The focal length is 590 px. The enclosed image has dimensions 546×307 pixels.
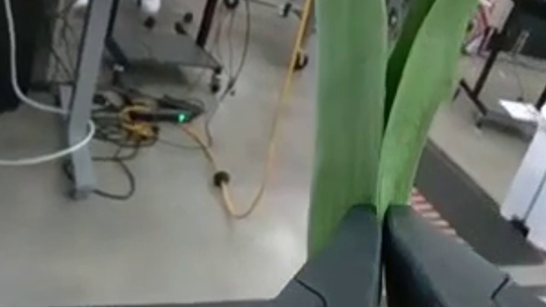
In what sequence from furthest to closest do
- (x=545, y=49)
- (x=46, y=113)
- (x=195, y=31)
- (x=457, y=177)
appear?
(x=545, y=49) → (x=195, y=31) → (x=457, y=177) → (x=46, y=113)

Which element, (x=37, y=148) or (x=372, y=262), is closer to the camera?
(x=372, y=262)

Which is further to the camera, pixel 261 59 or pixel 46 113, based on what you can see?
pixel 261 59

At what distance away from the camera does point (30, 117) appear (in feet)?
7.762

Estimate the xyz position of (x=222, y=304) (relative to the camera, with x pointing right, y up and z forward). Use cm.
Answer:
(-14.1, -44.0, 177.2)

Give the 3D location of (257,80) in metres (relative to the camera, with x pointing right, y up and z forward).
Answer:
(-0.080, 0.419, 3.418)

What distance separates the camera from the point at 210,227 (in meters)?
2.077

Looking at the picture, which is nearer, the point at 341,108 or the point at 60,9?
the point at 341,108

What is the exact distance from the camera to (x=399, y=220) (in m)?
0.096

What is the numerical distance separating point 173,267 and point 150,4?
193.3cm

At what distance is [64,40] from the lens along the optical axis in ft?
8.913

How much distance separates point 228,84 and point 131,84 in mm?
536

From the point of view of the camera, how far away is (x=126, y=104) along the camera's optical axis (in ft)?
8.703

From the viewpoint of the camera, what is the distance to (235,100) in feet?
10.070

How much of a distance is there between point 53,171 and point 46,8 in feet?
2.164

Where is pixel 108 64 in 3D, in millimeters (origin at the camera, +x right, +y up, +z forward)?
(-773, 426, 2897)

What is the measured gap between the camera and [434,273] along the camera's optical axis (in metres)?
0.076

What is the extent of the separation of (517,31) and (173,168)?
9.905 feet

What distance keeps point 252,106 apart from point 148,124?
0.690 m

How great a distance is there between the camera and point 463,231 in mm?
2537

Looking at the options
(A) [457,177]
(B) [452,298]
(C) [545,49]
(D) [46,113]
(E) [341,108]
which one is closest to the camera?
(B) [452,298]

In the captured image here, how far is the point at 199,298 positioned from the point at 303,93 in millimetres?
1895

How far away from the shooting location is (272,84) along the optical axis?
3430mm
